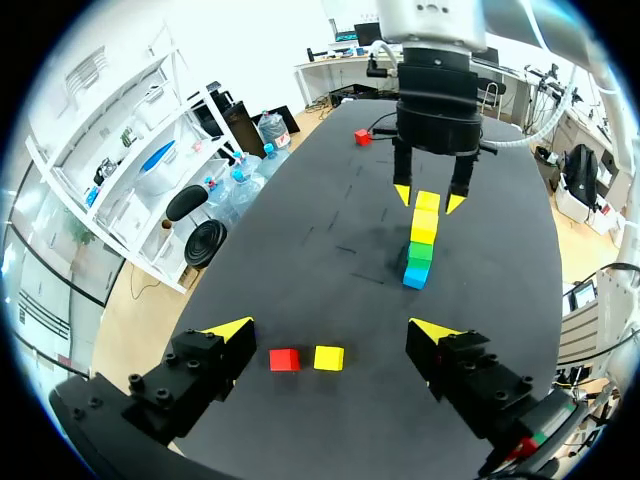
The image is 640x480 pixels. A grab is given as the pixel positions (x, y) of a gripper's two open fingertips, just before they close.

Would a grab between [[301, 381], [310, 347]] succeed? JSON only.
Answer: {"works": false, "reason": "slips"}

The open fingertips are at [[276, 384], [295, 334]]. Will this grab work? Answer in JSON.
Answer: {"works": true}

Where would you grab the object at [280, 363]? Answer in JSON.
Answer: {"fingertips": [[263, 363], [313, 356]]}

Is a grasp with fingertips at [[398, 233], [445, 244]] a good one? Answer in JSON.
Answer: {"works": true}

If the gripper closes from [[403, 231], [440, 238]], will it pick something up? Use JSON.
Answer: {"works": true}

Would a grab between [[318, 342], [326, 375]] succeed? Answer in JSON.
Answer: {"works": true}

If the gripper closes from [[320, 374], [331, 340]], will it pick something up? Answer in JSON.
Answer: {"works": true}

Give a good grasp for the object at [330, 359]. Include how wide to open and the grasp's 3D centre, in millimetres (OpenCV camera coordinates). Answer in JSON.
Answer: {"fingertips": [[312, 357], [351, 359]], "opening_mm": 53, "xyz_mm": [2, 150, 249]}

